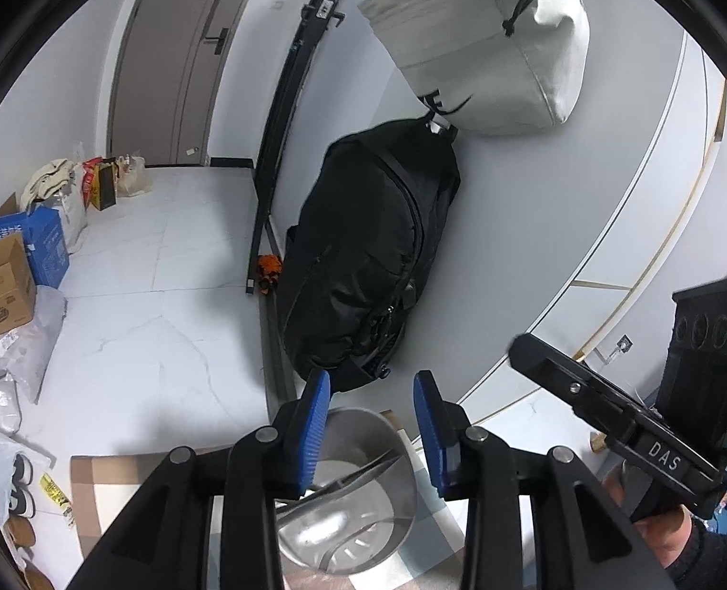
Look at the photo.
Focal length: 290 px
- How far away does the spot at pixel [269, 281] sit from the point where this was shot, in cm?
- Estimated at 104.5 centimetres.
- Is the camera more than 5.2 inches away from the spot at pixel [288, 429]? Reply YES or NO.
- NO.
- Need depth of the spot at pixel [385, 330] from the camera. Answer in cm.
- It's about 41.8 centimetres away.
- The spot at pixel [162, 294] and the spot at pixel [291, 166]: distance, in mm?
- 707 millimetres
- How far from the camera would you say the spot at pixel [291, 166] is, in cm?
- The spot at pixel [291, 166] sits about 109.0 centimetres away.
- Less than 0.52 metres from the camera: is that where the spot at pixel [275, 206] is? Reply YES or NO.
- NO.
